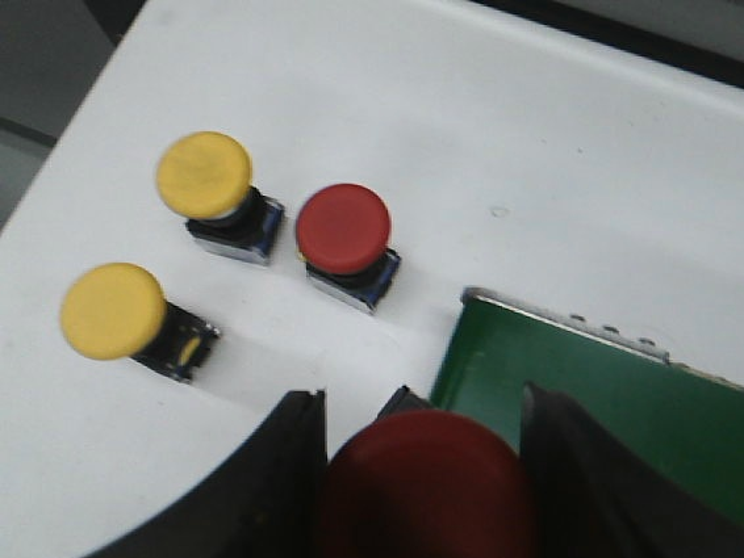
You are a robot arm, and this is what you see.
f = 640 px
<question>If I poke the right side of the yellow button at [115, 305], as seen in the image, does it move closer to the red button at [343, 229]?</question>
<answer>No.</answer>
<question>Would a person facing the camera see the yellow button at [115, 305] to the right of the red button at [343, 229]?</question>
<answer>Yes.</answer>
